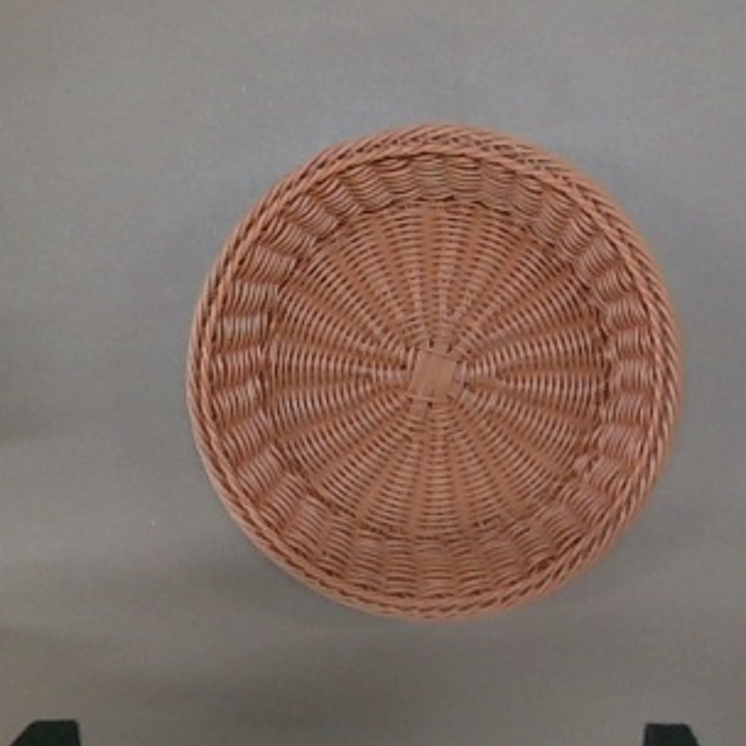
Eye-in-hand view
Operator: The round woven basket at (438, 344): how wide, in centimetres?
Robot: 28.8 centimeters
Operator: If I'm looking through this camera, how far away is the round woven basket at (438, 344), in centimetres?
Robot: 60.1 centimeters
